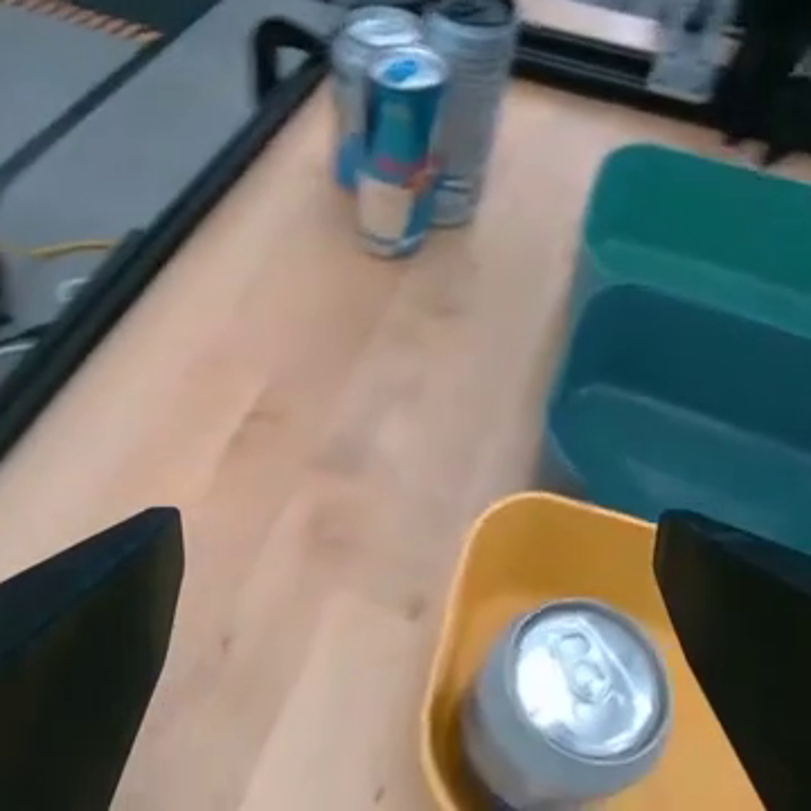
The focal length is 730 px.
The depth of the blue-marked can located at 408,75 is 0.438 m.
Distance from the claw tips to the silver soda can located at 568,701 is estimated at 0.155 m.
For the fingers to line up with the yellow tray located at 553,548, the hand should shift 0.080 m to the right.
In camera coordinates, the yellow tray located at 553,548 has a depth of 0.358 m.
